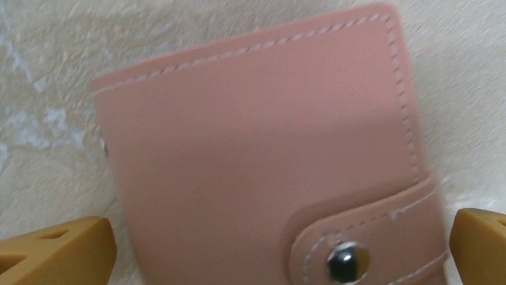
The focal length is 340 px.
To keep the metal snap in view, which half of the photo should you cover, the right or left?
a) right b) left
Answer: b
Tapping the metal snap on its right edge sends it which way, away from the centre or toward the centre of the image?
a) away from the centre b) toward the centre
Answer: b
